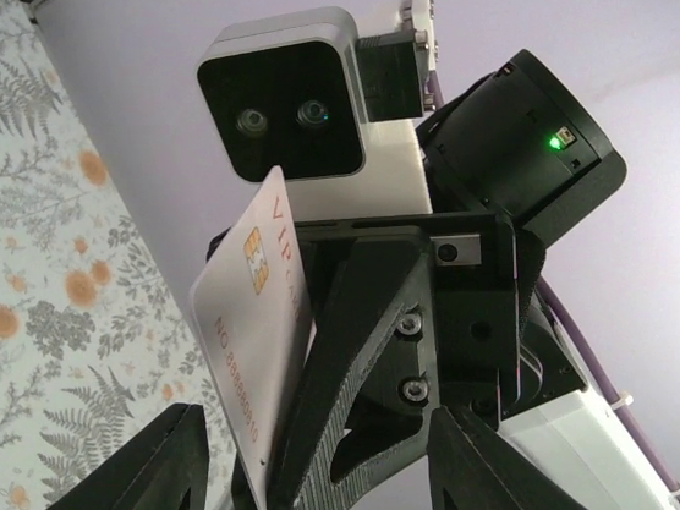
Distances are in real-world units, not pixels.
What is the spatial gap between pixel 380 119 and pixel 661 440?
767 millimetres

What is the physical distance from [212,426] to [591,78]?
628 millimetres

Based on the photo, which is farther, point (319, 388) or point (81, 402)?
point (81, 402)

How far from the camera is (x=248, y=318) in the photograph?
0.097 meters

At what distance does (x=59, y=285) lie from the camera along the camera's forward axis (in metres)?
0.526

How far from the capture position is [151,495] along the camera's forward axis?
6.5cm

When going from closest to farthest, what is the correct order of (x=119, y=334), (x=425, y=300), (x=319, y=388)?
(x=319, y=388) < (x=425, y=300) < (x=119, y=334)

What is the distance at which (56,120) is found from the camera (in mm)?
607

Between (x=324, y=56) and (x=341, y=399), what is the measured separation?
0.082 m

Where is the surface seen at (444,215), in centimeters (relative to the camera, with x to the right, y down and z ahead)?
(3.3, -1.3, 17.0)

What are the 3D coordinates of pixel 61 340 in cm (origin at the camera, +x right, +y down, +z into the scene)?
(-27.4, 8.4, 50.5)

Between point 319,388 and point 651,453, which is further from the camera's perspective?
point 651,453

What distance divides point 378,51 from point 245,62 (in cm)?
3.5

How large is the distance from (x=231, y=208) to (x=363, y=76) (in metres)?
0.602

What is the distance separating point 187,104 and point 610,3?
523mm

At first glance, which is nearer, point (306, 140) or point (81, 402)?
point (306, 140)

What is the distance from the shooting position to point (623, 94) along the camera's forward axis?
620 millimetres

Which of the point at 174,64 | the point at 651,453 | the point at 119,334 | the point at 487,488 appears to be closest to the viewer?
the point at 487,488

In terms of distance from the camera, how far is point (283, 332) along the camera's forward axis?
115mm

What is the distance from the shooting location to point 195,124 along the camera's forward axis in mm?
700

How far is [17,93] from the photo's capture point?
0.563m

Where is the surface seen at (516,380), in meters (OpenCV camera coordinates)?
(0.054, 0.039, 0.167)

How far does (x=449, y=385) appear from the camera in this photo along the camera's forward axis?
0.166 metres
